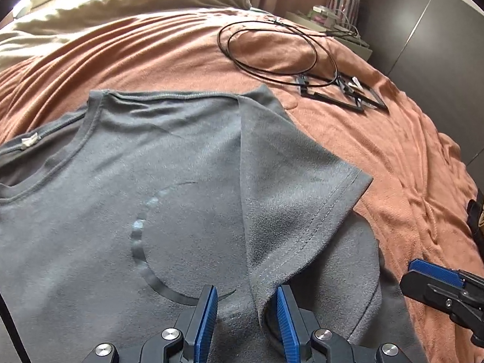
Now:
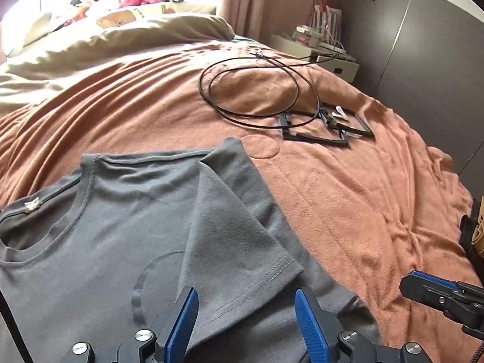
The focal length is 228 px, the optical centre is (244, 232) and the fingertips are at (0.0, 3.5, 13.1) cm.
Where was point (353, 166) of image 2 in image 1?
[369, 131]
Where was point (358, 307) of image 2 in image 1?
[380, 264]
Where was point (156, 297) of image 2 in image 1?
[160, 229]
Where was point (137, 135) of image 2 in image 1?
[150, 77]
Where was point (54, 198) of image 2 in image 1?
[54, 133]
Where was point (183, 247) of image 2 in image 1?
[195, 178]
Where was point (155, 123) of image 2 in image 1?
[170, 68]
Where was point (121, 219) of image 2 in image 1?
[127, 150]
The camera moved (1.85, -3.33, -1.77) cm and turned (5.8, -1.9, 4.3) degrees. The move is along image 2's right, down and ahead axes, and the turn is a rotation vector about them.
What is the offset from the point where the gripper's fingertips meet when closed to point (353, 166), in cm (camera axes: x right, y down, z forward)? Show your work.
In image 1: (369, 131)
Lens distortion: too large to triangulate
Estimated depth ≈ 27.7 cm
Right of the camera ≈ 14.9 cm
Down from the camera ≈ -9.1 cm
From the fingertips = (right, down, depth) - fingertips = (14.9, -9.1, 27.7) - (0.0, 3.5, 13.1) = (14.9, -12.6, 14.6) cm
Would closing now pinch that exact spot? no
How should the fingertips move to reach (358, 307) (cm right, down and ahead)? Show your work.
In image 1: (380, 264)
Lens distortion: too large to triangulate
Estimated depth ≈ 15.8 cm
Right of the camera ≈ 9.1 cm
Down from the camera ≈ 6.0 cm
From the fingertips = (right, down, depth) - fingertips = (9.1, 6.0, 15.8) - (0.0, 3.5, 13.1) = (9.1, 2.5, 2.7) cm
Would closing now pinch that exact spot? no
